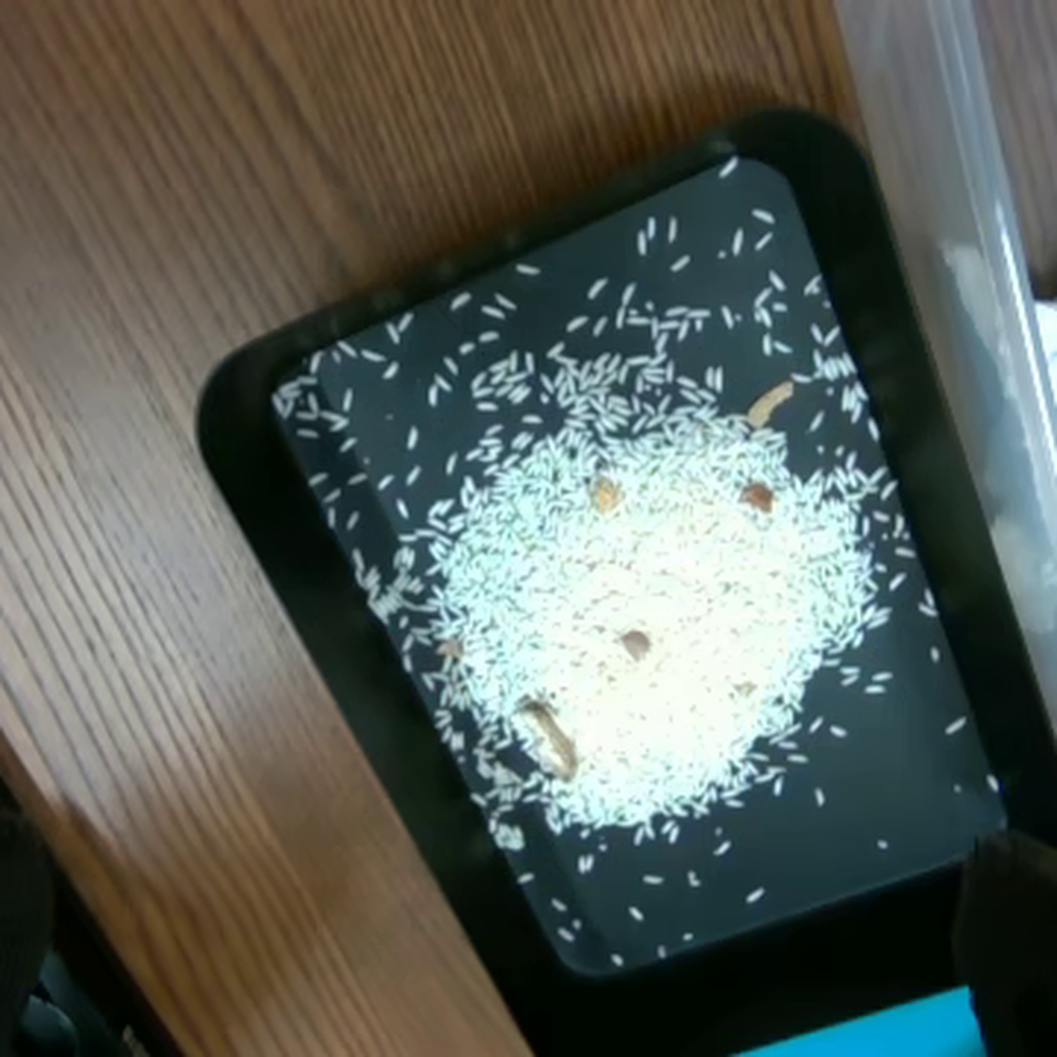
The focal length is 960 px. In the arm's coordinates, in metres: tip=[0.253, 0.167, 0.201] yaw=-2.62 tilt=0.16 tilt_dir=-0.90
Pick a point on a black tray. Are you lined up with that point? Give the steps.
Black tray: at (794, 958)
Where the gripper would land: (524, 445)
Error right in the picture: about 0.097 m
Error up in the picture: about -0.182 m
Picture right, in the arm's axes = (cos(yaw), sin(yaw)) = (cos(-2.62), sin(-2.62)) = (-0.867, -0.498)
Picture up, in the arm's axes = (-sin(yaw), cos(yaw)) = (0.498, -0.867)
Move = error right * picture right + error up * picture up = 0.097 * (-0.867, -0.498) + (-0.182) * (0.498, -0.867) = (-0.175, 0.109) m
Target = tip + move = (0.253, 0.167) + (-0.175, 0.109) = (0.078, 0.276) m
Distance to move = sqrt((-0.175)^2 + 0.109^2) = 0.206 m
Lined up (within 0.02 m)? 0.206 >= 0.02, so no
